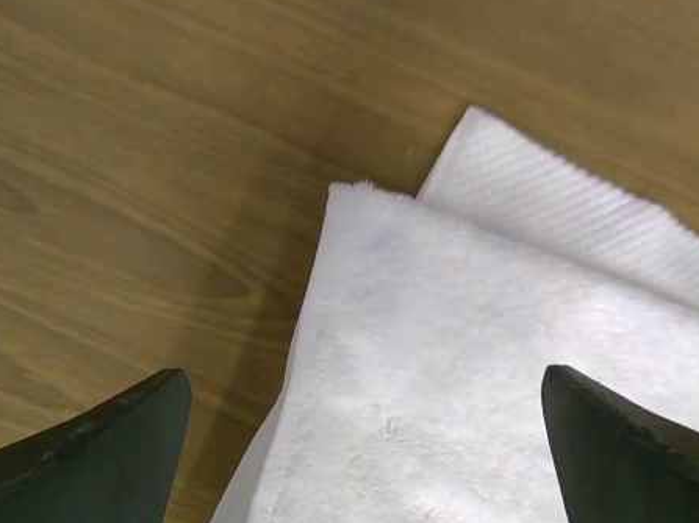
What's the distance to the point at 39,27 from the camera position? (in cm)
25.9 cm
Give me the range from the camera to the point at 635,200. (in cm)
24.9 cm
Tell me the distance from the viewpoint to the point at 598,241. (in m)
0.249 m
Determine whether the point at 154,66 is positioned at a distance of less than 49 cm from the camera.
yes
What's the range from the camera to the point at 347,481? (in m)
0.232 m
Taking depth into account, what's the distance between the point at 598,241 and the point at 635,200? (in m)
0.023 m
